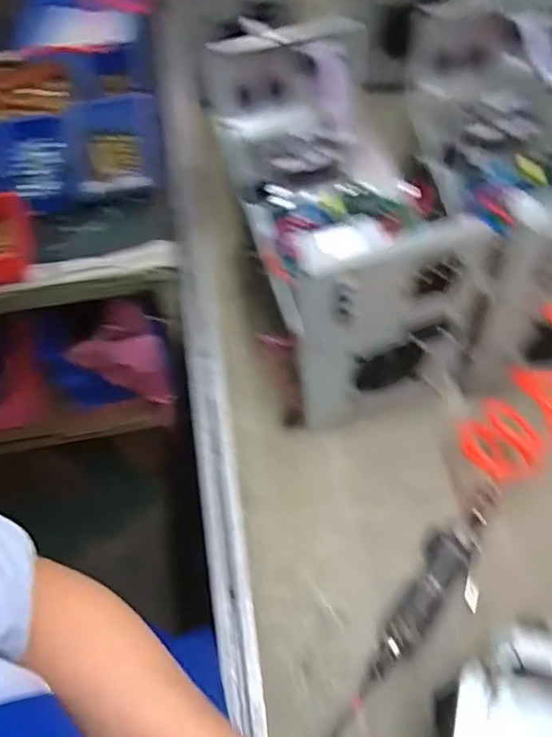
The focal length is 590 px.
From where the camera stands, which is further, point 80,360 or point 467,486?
point 80,360

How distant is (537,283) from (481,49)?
365 mm

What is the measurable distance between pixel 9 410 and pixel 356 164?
0.834m

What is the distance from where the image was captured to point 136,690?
31.9cm

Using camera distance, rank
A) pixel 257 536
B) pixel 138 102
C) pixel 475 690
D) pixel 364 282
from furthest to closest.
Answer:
pixel 138 102
pixel 257 536
pixel 364 282
pixel 475 690

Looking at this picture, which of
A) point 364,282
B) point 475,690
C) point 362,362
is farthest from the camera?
point 362,362

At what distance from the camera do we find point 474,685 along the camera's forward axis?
0.410 m

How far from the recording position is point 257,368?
0.802m

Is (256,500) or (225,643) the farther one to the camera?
(256,500)

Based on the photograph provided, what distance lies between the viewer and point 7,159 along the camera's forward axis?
0.996 meters

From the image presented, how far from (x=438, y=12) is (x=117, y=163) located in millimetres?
540

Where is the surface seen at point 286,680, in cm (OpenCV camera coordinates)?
(1.1, 31.8, 57.7)

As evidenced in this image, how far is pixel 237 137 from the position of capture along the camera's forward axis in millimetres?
772

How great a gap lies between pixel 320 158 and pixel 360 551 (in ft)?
1.527

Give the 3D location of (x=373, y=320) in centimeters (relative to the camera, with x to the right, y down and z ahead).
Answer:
(9.5, -4.5, 57.2)

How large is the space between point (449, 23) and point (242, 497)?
620 mm

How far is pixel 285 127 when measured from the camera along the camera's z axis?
31.16 inches

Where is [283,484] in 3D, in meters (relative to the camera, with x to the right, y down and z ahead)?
(0.010, 0.141, 0.702)

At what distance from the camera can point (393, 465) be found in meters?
0.688

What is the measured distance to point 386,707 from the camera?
1.770 feet

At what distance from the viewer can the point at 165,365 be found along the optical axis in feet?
3.328

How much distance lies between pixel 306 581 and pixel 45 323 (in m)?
0.805

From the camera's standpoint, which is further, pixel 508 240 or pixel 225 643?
pixel 225 643
